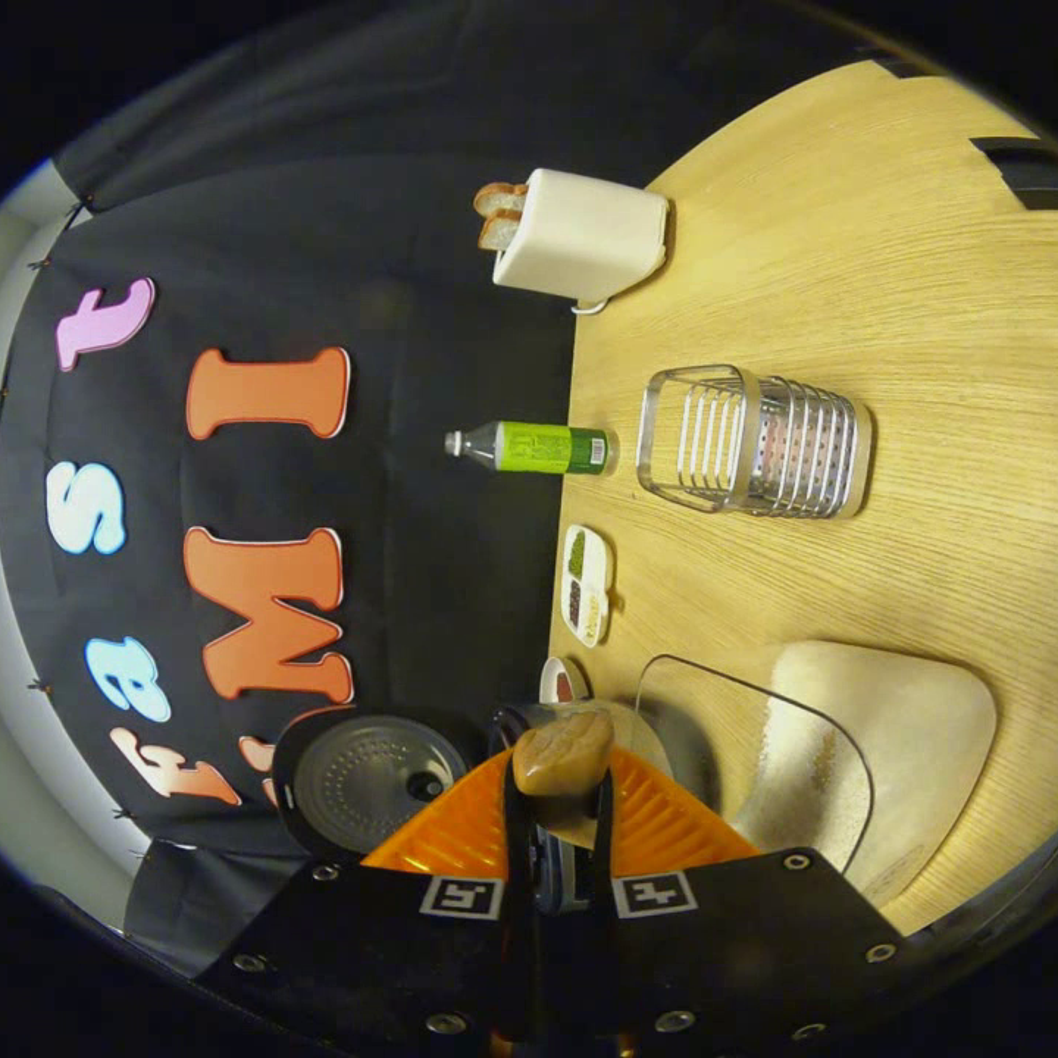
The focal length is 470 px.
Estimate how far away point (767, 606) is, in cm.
31.7
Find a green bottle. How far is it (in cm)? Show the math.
Location: (512, 445)
Endpoints: (445, 443), (608, 450)
Apparent size = √((608 - 445)² + (450 - 443)²) = 163 px
Real size ≈ 19.7 cm
Depth = focal length × real size / apparent size = 470 × 19.7 / 163 = 56.8 cm
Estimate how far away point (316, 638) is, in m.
0.761
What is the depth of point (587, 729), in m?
0.122
